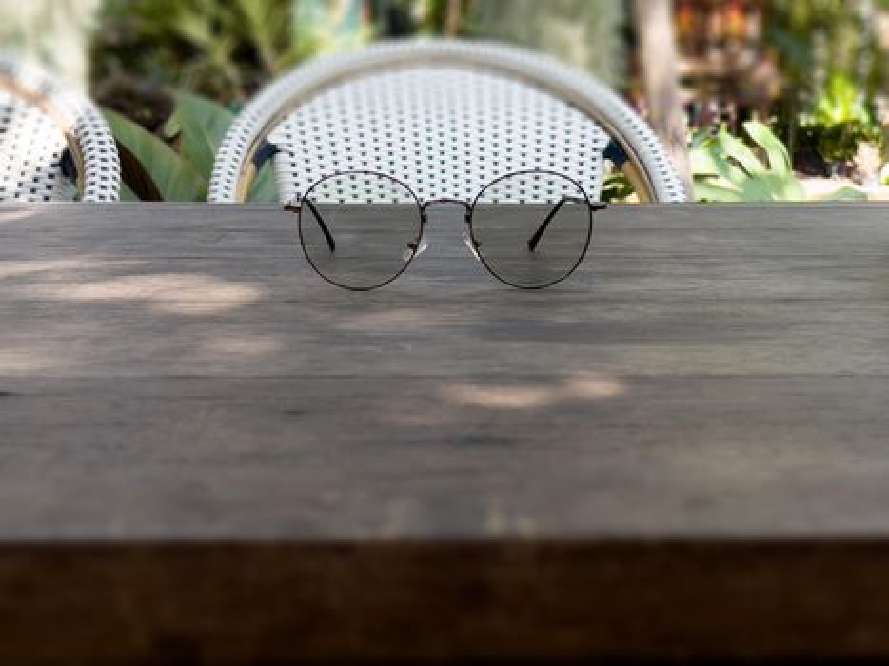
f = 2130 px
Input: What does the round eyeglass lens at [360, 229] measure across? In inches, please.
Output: Around 2.0 in, I'd say.
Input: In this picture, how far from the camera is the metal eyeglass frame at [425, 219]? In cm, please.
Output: 93.7 cm or so.
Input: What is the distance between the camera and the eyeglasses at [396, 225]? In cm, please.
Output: Estimated at 93.9 cm.
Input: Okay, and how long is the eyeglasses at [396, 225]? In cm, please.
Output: Around 12.7 cm long.
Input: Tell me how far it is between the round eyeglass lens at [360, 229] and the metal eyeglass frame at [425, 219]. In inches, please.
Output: Roughly 1.2 in.
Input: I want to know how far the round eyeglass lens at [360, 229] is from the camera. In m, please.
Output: It's about 0.929 m away.
